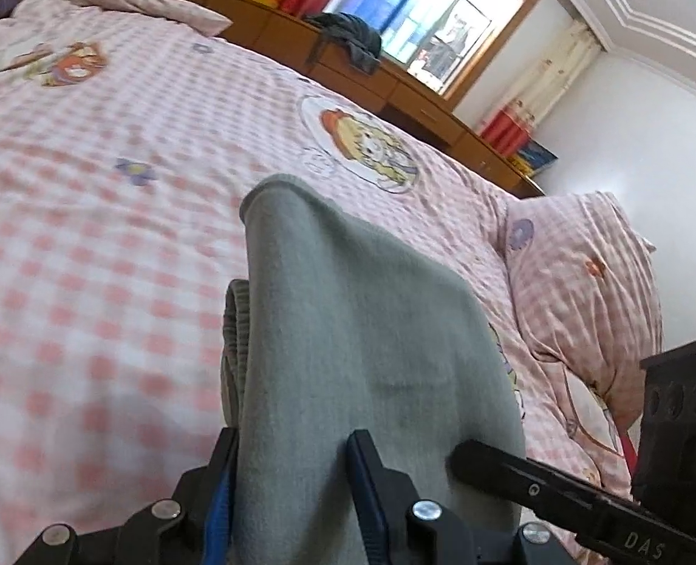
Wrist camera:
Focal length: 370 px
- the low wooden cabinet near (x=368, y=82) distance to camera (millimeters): 2094
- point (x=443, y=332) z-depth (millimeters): 170
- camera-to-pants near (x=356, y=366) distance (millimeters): 134
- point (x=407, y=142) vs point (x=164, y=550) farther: point (x=407, y=142)
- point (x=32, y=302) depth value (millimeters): 186
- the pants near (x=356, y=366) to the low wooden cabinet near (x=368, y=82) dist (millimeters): 2347
